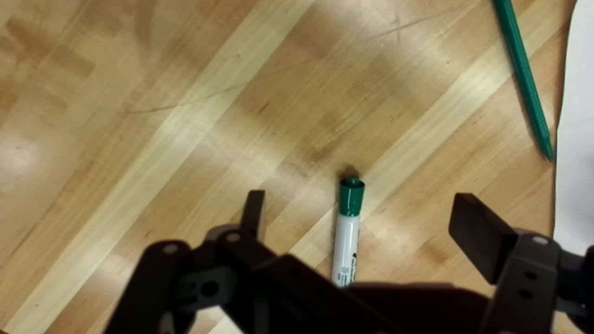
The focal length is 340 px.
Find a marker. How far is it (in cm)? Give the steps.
Pixel: (346, 241)
Edges: (335, 229), (359, 232)
Span in pixels = sqrt((359 - 335)^2 + (232 - 229)^2) = 24 px
True span ≈ 1.8 cm
Depth = focal length * true span / span in pixels = 340 * 1.8 / 24 = 25.5 cm
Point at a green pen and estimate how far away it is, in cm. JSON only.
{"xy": [524, 79], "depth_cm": 22.7}
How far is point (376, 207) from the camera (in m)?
0.263
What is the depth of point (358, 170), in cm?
25.1
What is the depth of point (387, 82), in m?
0.231
